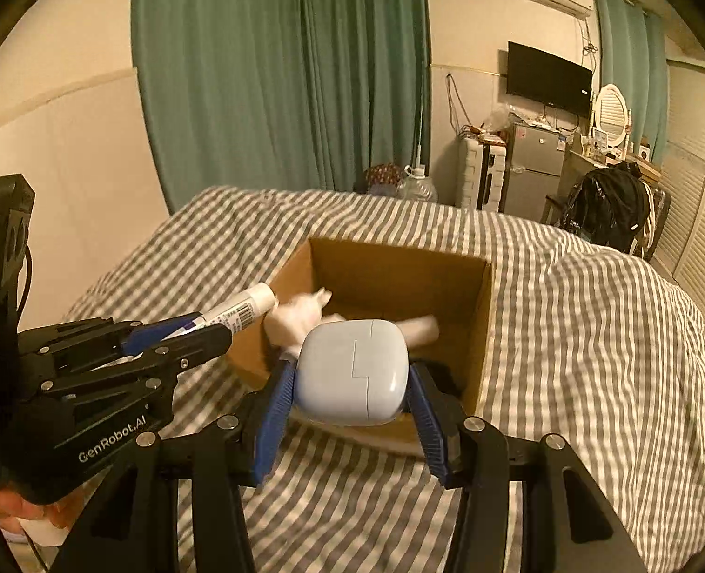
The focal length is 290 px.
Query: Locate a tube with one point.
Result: [240, 310]
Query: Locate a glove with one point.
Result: This image doesn't seem to have a glove in it.
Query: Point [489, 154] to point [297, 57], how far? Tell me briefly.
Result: About 59 inches.
